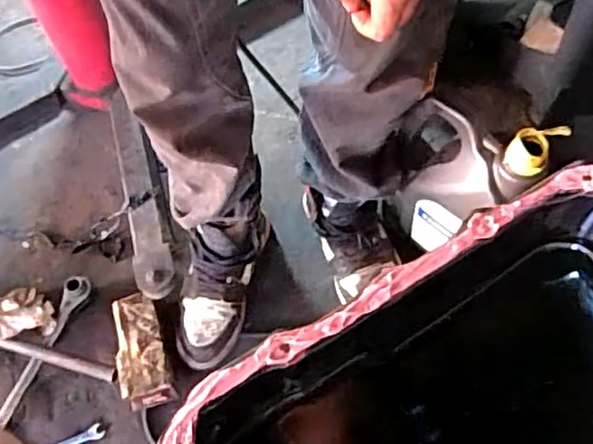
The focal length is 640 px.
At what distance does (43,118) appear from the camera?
1.24 metres

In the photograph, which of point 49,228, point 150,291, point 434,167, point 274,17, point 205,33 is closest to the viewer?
point 205,33

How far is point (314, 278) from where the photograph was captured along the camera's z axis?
42.31 inches

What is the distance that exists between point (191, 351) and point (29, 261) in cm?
34.8

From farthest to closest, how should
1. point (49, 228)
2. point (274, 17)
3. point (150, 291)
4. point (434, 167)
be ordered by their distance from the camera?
point (274, 17)
point (49, 228)
point (150, 291)
point (434, 167)

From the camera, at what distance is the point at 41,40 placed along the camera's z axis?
1.37 m

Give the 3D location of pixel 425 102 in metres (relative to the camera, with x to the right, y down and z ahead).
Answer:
(0.160, -0.148, 0.799)

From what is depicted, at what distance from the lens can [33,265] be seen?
3.503 feet

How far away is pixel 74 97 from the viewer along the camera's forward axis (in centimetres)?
120.9

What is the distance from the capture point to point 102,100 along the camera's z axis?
1.21 m

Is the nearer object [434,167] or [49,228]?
[434,167]

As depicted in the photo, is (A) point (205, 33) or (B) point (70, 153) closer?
(A) point (205, 33)

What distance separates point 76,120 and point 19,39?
29.5 cm

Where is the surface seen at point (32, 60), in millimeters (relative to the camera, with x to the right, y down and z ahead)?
(-557, -341, 1347)

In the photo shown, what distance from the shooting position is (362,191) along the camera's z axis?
854 mm

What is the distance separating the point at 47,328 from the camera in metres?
0.98

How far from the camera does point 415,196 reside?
901mm

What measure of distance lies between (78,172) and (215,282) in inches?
15.66

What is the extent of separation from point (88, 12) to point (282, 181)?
42.4 centimetres

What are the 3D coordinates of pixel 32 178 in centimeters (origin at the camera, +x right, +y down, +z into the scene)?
(-48.0, -7.9, 116.1)

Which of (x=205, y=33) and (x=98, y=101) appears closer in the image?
(x=205, y=33)

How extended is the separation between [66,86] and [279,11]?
44.5 cm

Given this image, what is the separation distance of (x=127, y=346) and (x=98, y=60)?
1.764 ft
